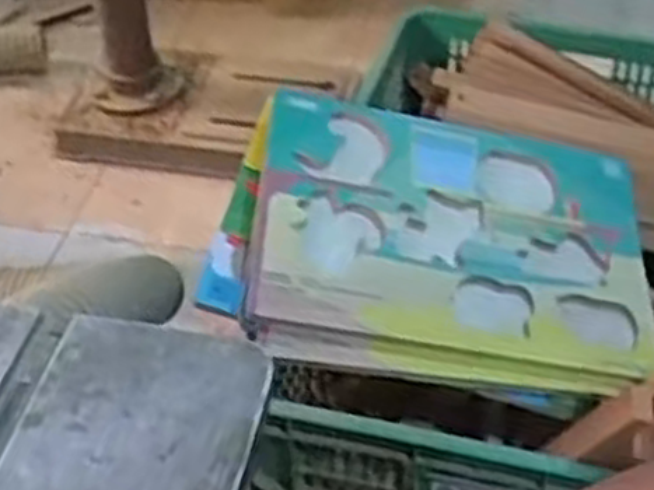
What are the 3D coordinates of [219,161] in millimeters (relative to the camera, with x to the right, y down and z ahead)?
(-149, -116, 1484)

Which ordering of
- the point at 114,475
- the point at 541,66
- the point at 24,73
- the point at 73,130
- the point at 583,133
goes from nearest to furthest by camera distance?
the point at 114,475, the point at 583,133, the point at 541,66, the point at 73,130, the point at 24,73

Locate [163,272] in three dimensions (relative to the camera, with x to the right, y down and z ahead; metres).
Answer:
(-0.158, 0.026, 1.039)

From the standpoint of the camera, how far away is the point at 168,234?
1413 mm

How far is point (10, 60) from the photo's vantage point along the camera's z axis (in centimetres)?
166.1

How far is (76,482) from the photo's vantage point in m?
0.497

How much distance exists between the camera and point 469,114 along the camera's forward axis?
107.1 centimetres

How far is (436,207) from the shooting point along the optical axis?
0.935 m

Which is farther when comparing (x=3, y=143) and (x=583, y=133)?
(x=3, y=143)

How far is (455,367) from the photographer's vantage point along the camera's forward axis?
84.9cm

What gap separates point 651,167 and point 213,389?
657 mm

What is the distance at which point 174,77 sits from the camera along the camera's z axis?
5.077 ft

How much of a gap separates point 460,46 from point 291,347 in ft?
1.763

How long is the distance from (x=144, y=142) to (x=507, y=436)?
0.720 meters

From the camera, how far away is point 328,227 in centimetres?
90.7

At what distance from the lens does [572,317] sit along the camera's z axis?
0.887 m

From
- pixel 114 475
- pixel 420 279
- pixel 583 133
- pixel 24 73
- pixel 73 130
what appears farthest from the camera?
pixel 24 73

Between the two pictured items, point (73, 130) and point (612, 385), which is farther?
point (73, 130)

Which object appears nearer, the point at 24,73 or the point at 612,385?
the point at 612,385

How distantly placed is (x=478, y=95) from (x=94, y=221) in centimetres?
58.7

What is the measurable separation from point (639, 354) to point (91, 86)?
93.5cm

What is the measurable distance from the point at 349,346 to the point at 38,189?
2.641 feet

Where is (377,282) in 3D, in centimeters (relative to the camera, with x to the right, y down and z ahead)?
(4.2, 3.1, 87.6)
